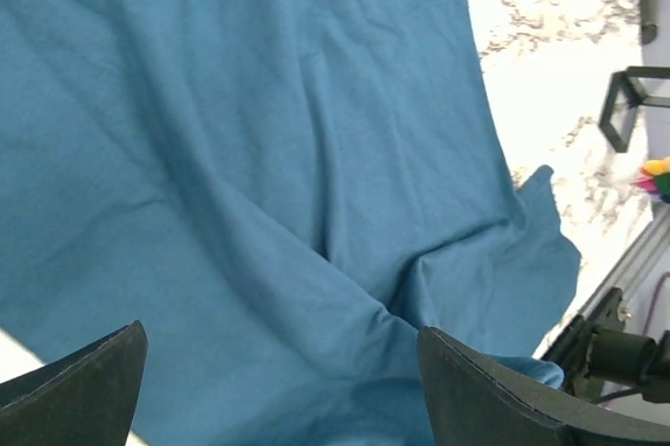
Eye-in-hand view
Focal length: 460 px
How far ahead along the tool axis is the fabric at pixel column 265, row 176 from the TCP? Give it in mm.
132 mm
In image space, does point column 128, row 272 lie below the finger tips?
no
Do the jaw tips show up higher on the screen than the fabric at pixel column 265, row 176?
no
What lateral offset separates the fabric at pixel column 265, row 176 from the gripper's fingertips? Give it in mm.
left: 14 mm
